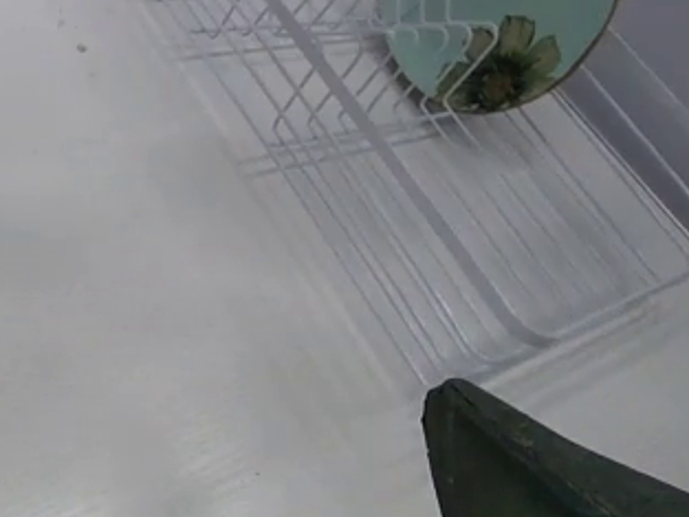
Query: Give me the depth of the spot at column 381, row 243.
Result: Approximately 60.2 centimeters.
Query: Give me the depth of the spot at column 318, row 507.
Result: Approximately 45.5 centimeters.
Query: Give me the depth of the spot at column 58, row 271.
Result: Approximately 45.8 centimeters.
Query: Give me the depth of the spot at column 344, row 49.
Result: Approximately 72.1 centimeters.
